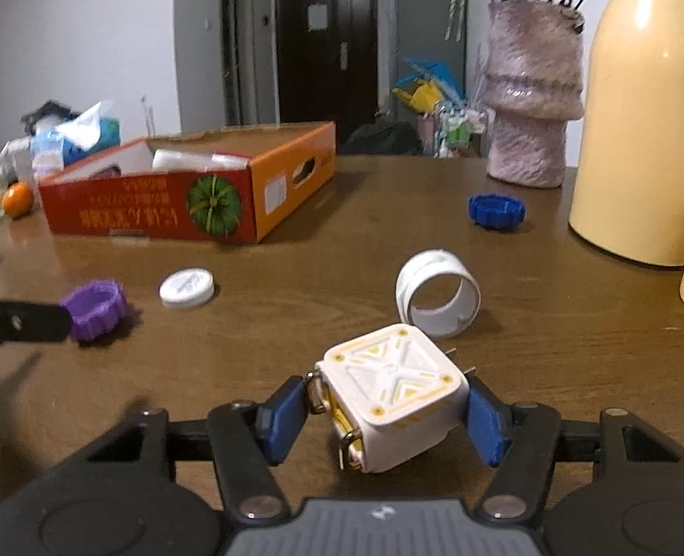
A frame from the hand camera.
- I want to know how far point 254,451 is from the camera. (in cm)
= 7.5
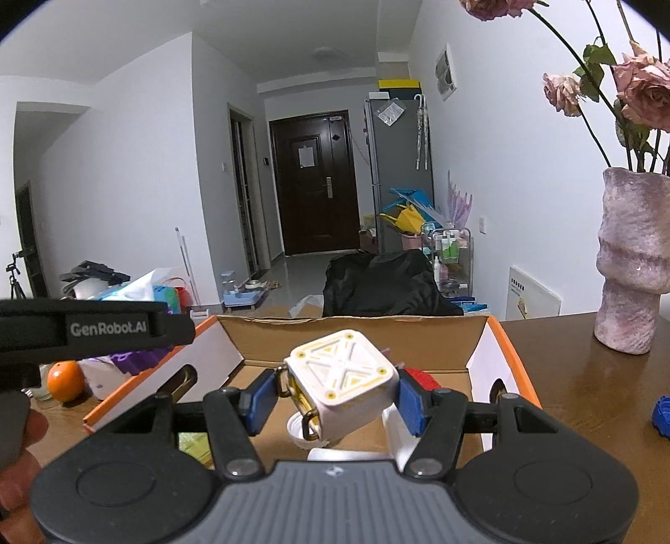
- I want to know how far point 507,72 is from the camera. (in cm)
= 86.1
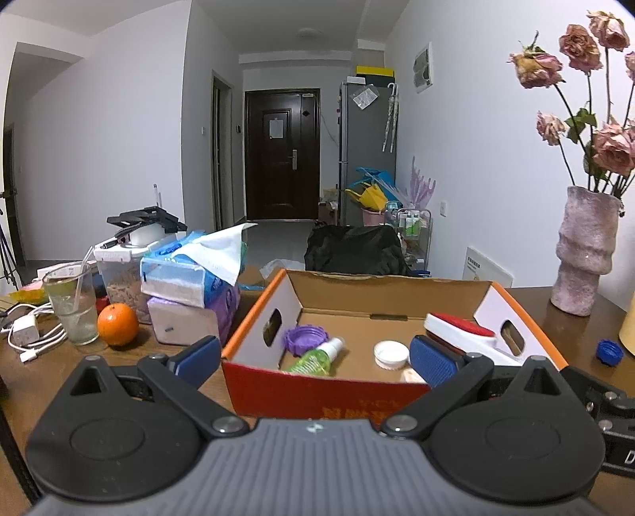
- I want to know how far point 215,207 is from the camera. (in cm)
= 338.5
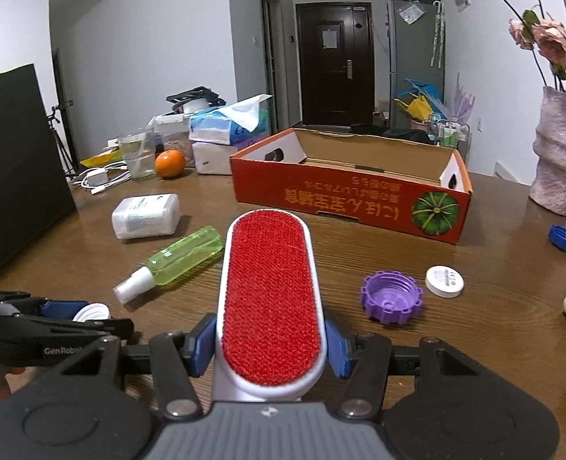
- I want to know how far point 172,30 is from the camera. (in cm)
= 238.4
